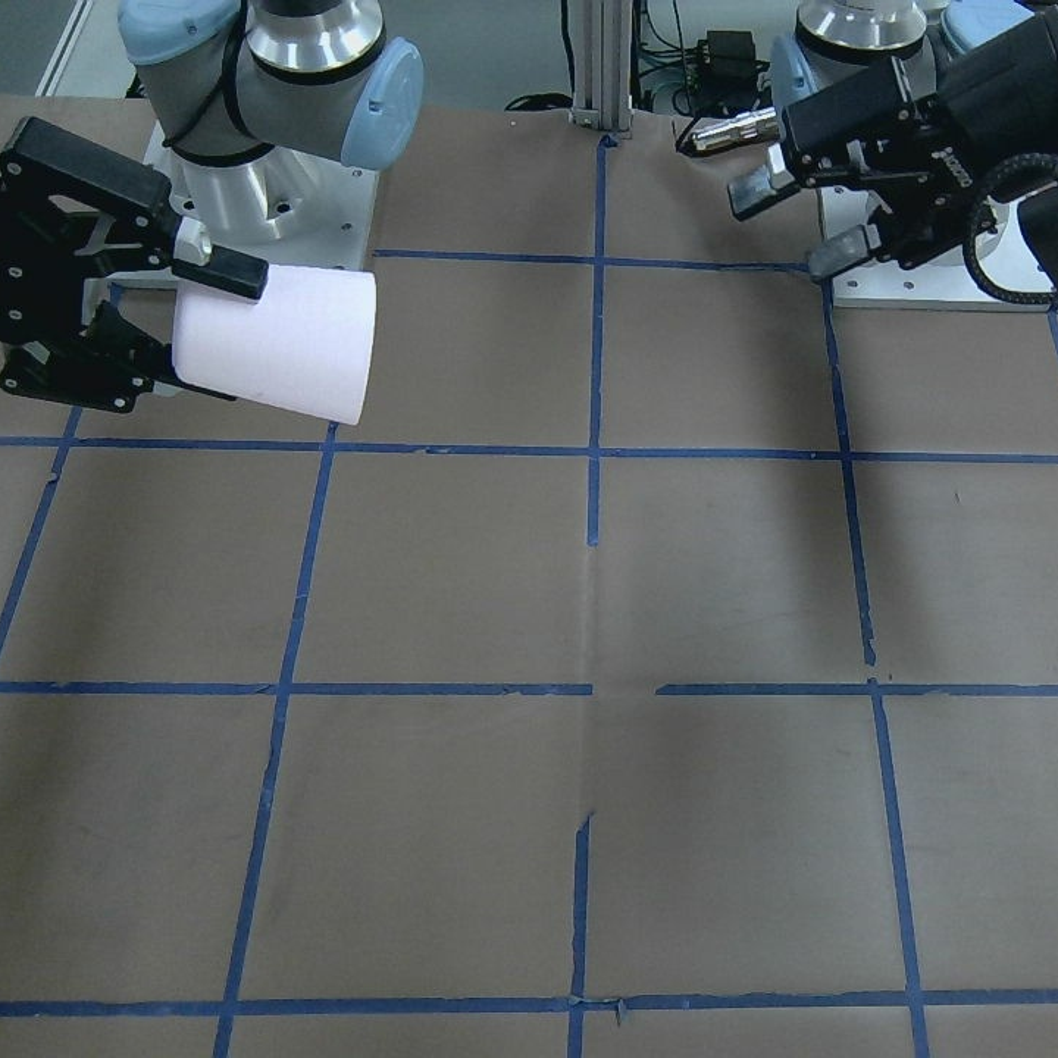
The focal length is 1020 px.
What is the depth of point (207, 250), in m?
0.455
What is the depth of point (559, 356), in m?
1.027
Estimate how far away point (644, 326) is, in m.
1.045
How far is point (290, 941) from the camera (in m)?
0.741
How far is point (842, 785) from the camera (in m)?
0.821
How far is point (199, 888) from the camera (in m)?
0.761
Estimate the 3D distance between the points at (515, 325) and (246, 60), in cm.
32.5
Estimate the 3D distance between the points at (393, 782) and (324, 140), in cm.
56.8
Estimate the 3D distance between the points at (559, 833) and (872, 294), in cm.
63.8
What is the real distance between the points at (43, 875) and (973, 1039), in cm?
69.3
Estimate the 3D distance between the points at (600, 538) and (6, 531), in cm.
52.2
